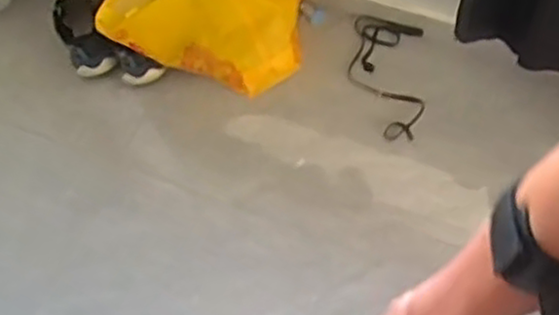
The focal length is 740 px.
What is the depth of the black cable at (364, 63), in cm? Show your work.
Opposite edges: (386, 20), (386, 140)
Actual size ≈ 23.8 cm
Size in pixels = 140 - 20 = 120 px
Depth = focal length · actual size / size in pixels = 740 · 23.8 / 120 = 146.8 cm
